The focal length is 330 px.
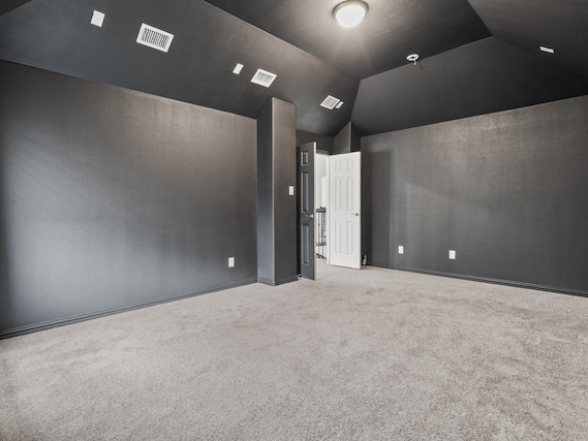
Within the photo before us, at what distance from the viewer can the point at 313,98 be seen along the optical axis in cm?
474

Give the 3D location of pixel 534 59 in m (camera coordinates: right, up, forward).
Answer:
(2.66, 1.78, 3.79)

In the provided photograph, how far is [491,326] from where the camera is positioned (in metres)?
3.04

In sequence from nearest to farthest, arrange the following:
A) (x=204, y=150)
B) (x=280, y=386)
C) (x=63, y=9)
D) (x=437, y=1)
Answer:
(x=280, y=386)
(x=63, y=9)
(x=437, y=1)
(x=204, y=150)

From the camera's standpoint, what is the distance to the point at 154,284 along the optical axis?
11.7 feet

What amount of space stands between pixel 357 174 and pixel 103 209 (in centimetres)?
385

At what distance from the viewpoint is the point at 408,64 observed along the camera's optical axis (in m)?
4.33

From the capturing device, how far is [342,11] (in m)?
2.94

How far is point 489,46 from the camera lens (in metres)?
3.79

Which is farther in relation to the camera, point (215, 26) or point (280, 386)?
point (215, 26)

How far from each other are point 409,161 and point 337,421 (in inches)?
182

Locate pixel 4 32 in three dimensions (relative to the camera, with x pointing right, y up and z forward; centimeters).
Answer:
(-220, 143, 242)

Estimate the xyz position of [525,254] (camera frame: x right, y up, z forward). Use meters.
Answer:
(3.01, -0.45, 4.46)

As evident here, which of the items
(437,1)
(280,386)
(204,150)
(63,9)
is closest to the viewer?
(280,386)

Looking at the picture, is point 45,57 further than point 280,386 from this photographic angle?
Yes

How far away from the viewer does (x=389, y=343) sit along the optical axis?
2638 millimetres

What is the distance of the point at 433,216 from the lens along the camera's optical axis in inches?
207

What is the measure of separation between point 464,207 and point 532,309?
179cm

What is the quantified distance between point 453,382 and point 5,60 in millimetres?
4060

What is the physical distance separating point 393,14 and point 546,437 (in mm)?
3303

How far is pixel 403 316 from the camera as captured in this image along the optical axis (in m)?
3.29

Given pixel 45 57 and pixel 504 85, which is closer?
pixel 45 57

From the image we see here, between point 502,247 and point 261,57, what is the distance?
3986 mm
